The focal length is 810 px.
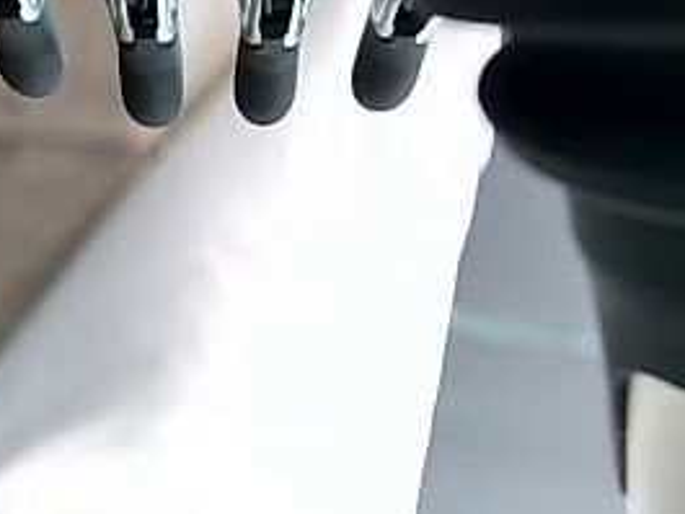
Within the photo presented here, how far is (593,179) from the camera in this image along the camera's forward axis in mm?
75

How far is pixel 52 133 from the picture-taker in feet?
0.948

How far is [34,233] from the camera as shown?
286 millimetres

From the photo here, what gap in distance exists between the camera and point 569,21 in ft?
0.224

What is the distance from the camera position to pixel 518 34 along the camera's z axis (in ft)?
0.252

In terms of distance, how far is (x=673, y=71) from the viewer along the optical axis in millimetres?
69

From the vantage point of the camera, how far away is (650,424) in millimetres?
91

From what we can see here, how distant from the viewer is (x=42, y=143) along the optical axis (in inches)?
11.37
